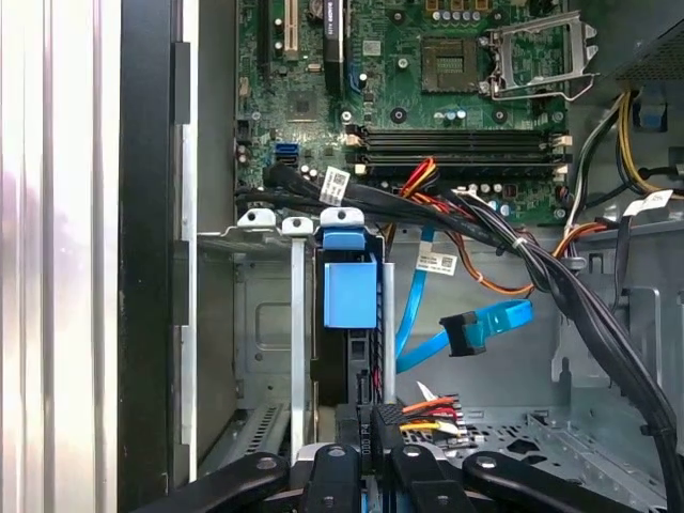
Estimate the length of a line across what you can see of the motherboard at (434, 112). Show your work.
Physical size ≈ 24.2 cm
Edges: (237, 112), (565, 112)
Size in the image = 565 − 237 = 328 px
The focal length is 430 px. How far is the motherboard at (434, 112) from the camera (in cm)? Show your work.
Depth = focal length × physical size / size in the image = 430 × 24.2 / 328 = 31.7 cm
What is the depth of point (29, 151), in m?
0.328
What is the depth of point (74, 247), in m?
0.328
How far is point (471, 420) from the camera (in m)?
0.317
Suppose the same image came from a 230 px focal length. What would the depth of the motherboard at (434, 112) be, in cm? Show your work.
Depth = focal length × physical size / size in the image = 230 × 24.2 / 328 = 17.0 cm
